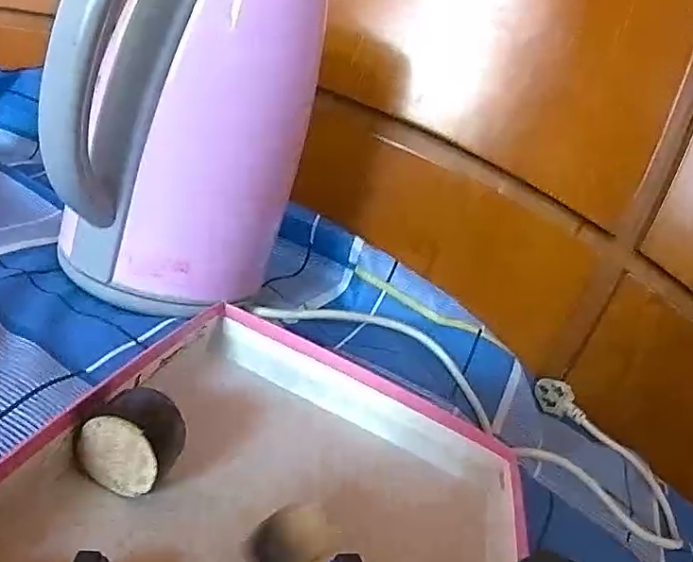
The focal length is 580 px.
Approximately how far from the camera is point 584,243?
1.594 feet

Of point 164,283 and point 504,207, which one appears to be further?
point 504,207

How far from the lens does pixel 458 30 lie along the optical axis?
469 millimetres

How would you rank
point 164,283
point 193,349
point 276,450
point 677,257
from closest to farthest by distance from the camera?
1. point 276,450
2. point 193,349
3. point 164,283
4. point 677,257

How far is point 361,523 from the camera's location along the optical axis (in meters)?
0.24

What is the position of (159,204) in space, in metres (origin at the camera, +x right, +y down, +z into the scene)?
(-0.101, -0.045, 0.310)

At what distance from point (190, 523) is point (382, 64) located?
42.0 centimetres

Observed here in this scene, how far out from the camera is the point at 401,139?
0.51 meters

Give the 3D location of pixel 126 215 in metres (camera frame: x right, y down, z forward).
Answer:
(-0.120, -0.040, 0.308)

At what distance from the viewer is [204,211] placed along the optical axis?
32.3cm

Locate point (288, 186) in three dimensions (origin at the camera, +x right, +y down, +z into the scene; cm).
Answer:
(-3.5, -6.2, 37.5)

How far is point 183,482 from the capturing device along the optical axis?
21.4 centimetres

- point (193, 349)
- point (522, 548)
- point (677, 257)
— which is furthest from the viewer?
point (677, 257)

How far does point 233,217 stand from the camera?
0.34 metres

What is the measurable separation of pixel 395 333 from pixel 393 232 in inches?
4.19

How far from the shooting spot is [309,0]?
31.3 cm

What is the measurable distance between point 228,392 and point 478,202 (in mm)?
305

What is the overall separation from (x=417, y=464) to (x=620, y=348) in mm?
294

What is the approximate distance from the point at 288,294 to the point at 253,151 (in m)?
0.14

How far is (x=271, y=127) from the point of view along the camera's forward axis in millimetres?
330

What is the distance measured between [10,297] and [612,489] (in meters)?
0.43

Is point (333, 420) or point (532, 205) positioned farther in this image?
point (532, 205)

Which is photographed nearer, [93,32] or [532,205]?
[93,32]
